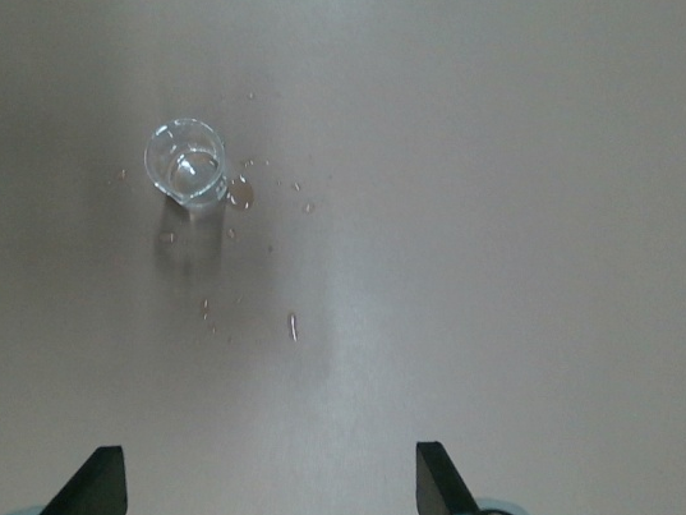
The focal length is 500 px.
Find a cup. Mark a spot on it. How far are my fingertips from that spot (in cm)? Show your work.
Where the fingertips would meet: pixel (273, 450), depth: about 16.4 cm
Cup: pixel (184, 160), depth: about 37.4 cm
Forward = object depth - fingertip depth = 37.4 - 16.4 = 21.0 cm
Right of the fingertips: about -8.1 cm
Down from the fingertips: about -14.3 cm
Distance = sqrt(forward^2 + right^2 + down^2) = sqrt(21.0^2 + (-8.1)^2 + (-14.3)^2) = 26.7 cm
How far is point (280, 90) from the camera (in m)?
0.381
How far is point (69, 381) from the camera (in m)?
0.361
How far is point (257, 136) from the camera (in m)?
0.378
